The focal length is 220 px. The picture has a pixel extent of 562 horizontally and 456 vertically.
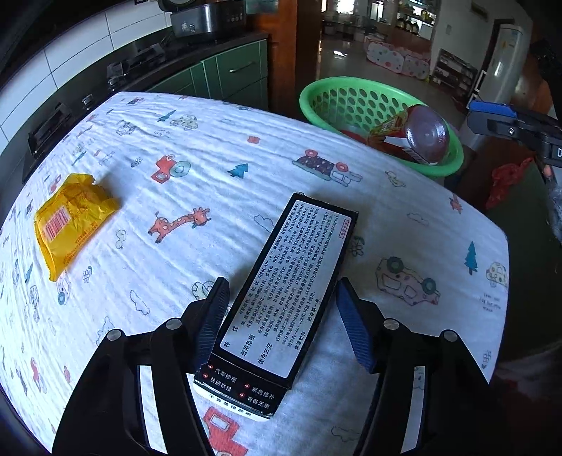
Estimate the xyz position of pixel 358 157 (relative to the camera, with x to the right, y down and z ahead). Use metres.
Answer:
(0.069, -0.063, 0.182)

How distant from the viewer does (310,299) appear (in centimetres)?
10.2

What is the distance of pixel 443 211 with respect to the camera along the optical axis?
0.15 metres

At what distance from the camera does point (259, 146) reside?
7.43 inches

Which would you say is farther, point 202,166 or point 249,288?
point 202,166

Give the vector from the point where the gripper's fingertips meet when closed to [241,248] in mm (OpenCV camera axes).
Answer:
(-26, -21, 7)

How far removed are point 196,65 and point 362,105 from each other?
1.897ft

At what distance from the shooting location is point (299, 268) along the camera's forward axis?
0.11 m

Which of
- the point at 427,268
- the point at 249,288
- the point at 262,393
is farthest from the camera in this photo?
the point at 427,268

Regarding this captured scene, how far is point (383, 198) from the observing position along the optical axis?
0.16m

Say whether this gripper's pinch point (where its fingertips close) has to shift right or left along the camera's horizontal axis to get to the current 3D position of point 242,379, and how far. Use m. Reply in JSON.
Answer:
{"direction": "left", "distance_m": 0.019}

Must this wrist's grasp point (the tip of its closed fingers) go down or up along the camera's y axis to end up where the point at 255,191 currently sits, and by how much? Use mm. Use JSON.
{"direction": "up", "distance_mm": 61}

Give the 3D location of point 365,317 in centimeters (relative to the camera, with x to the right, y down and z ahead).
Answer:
(3.3, 3.6, 7.6)

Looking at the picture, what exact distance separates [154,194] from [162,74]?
1.959 ft

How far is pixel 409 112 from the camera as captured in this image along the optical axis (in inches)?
7.36

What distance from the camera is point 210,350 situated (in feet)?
0.26

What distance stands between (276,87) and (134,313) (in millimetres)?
1169

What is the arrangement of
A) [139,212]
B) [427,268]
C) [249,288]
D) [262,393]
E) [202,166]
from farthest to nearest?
[202,166], [139,212], [427,268], [249,288], [262,393]

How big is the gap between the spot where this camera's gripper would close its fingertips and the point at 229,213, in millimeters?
62

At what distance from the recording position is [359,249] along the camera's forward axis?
0.448 ft

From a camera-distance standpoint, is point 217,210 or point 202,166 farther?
point 202,166

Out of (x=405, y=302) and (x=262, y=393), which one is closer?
(x=262, y=393)

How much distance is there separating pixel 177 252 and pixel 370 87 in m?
0.43

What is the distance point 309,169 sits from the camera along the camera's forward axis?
0.17 meters

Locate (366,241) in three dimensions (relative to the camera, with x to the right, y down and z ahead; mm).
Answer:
(56, 10, 139)

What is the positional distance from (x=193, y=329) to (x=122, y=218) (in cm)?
13.7

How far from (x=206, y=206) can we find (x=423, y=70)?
4190 mm
